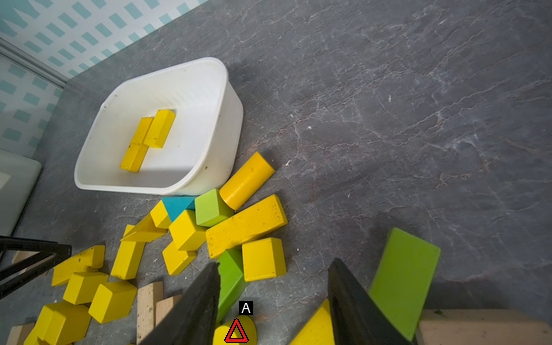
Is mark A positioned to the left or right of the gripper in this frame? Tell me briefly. Left, I think.
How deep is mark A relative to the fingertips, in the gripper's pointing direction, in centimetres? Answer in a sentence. That'd be 2.5 cm.
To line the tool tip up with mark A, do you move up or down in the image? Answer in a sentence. Go down.
